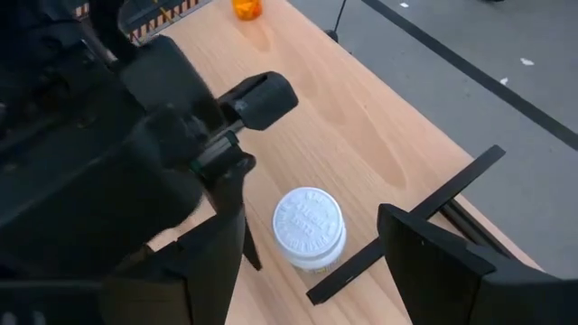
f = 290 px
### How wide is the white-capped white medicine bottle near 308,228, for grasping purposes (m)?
About 0.04 m

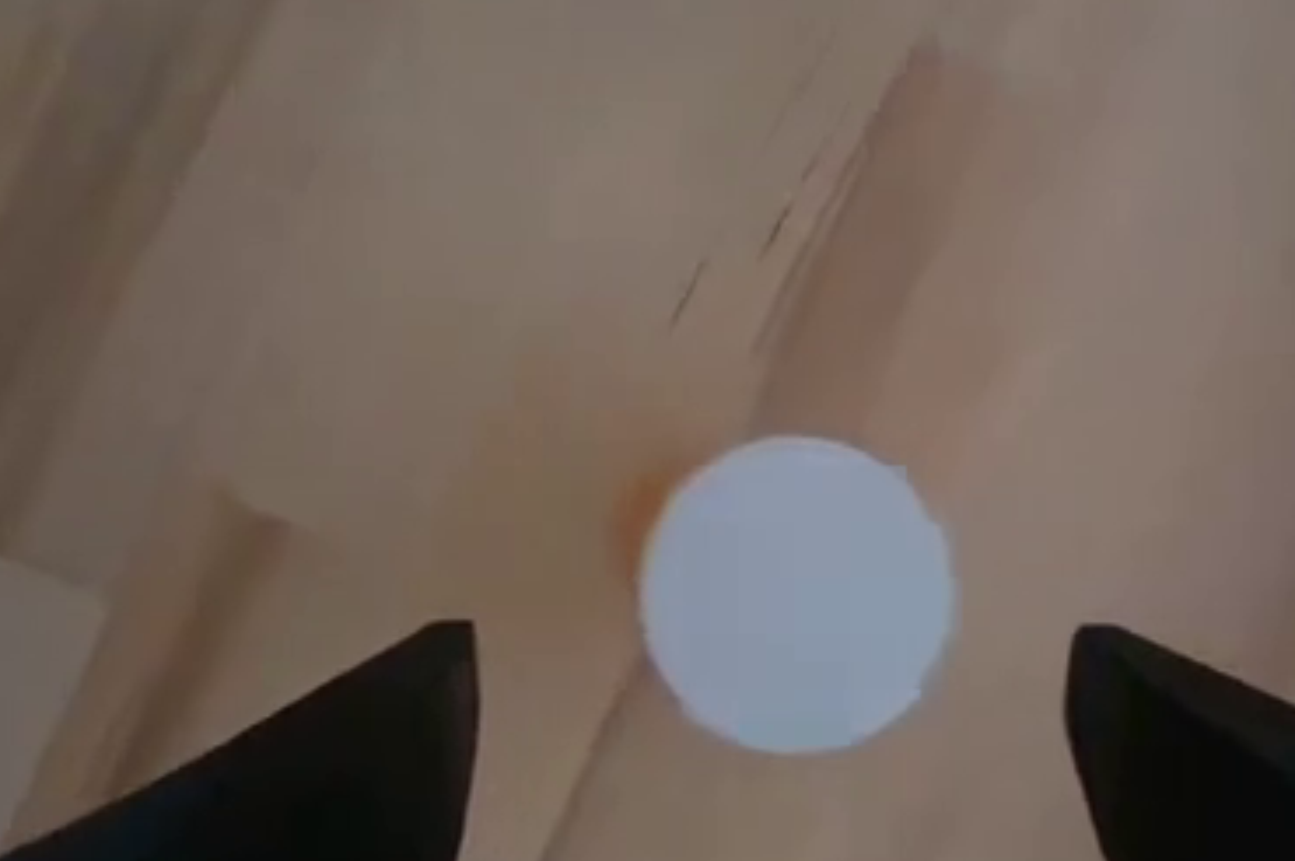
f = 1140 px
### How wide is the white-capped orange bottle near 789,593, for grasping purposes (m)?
About 0.04 m

